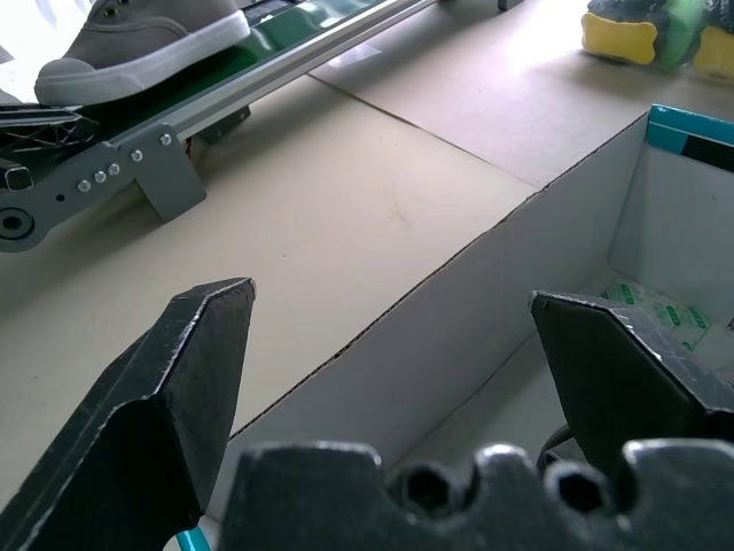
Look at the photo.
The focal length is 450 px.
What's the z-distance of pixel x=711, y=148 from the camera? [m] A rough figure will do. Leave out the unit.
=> 0.21
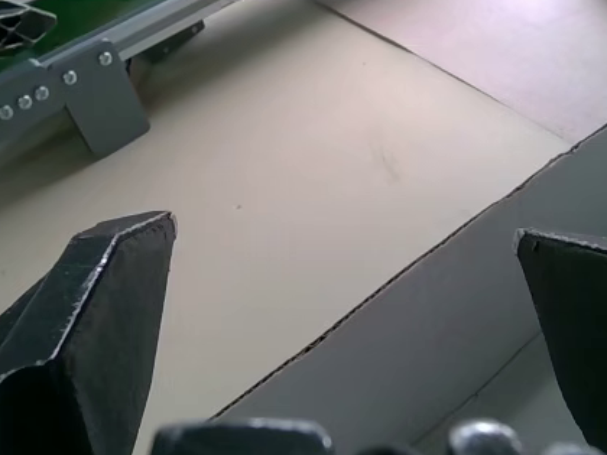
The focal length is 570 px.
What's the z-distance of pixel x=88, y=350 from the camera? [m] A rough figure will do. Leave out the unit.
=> 0.06
